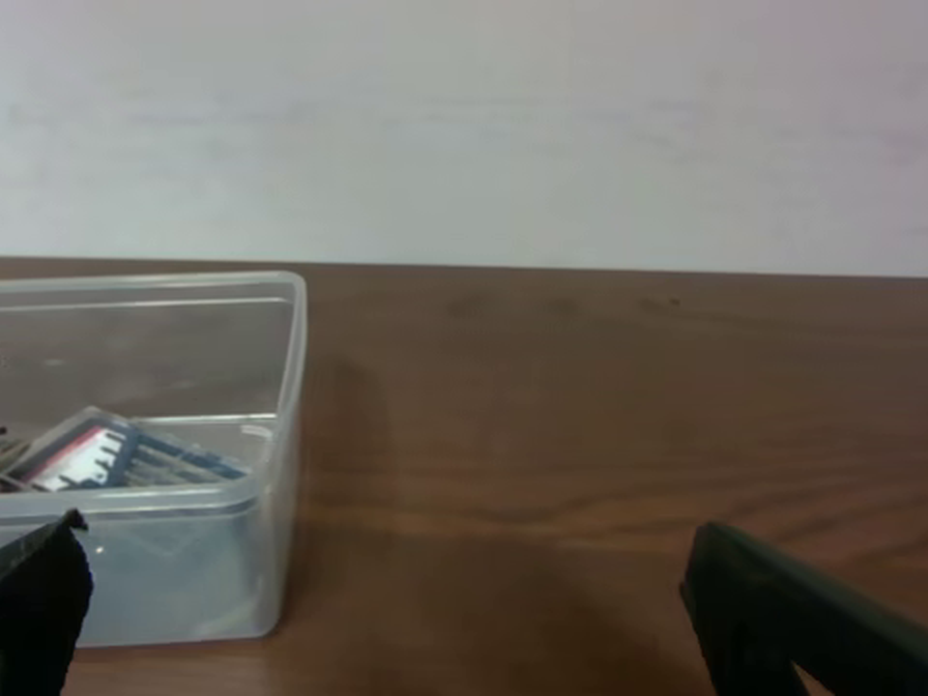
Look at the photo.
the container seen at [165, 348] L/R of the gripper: left
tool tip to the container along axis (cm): 27.9
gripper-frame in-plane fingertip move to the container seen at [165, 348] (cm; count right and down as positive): [-13.5, 9.2]
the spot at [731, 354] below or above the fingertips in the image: above
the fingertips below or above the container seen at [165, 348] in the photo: below
